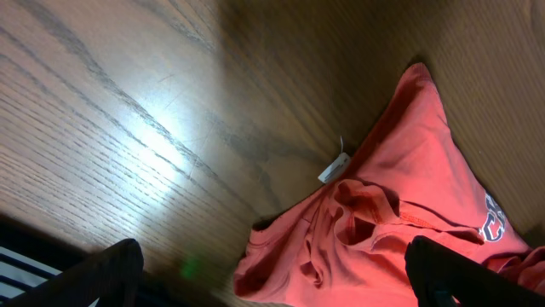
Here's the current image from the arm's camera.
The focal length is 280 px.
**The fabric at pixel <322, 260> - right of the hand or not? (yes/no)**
Yes.

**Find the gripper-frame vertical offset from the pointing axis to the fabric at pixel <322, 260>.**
Down by 12.8 cm.

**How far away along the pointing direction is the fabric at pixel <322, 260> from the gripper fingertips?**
11.5 cm.

